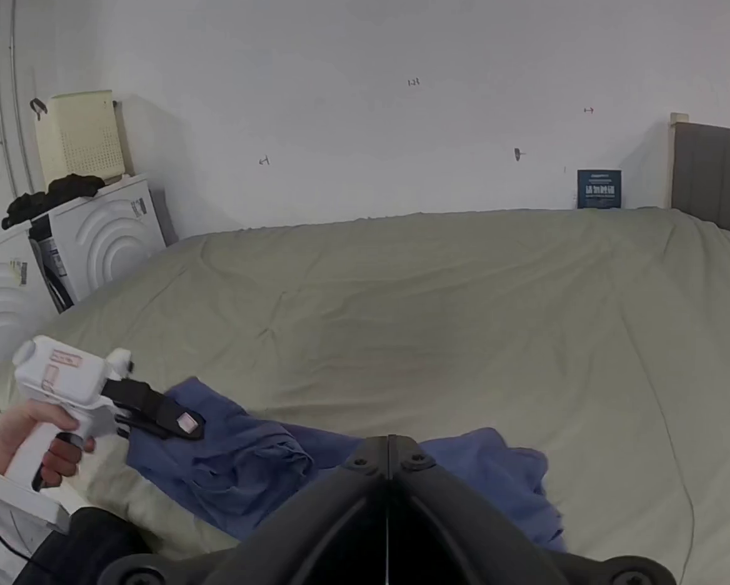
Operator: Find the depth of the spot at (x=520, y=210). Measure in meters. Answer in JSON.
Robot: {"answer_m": 1.121}
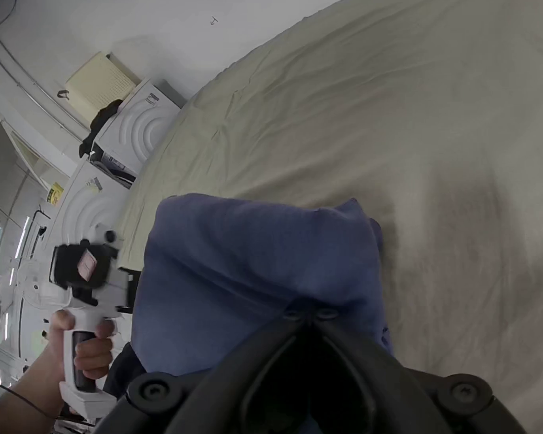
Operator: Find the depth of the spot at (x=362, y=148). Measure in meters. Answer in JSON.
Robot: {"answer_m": 0.152}
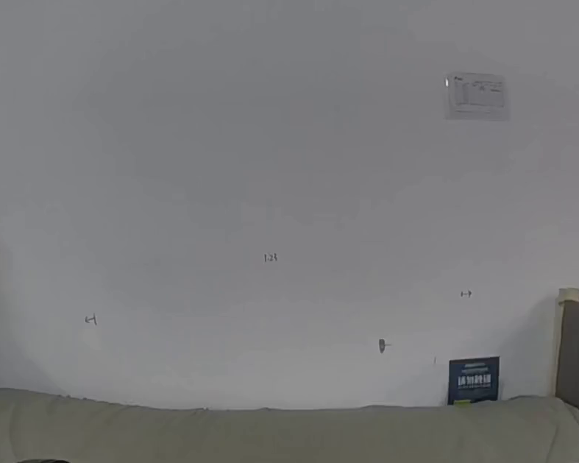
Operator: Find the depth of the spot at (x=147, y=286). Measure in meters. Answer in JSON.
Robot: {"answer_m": 1.319}
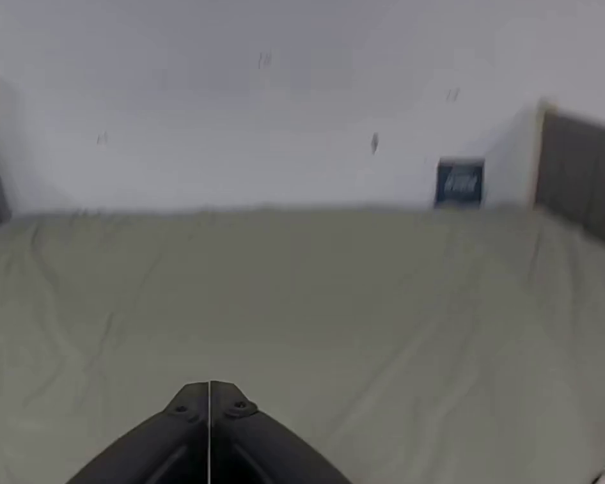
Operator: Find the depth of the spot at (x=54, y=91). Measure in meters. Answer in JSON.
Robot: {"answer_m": 1.105}
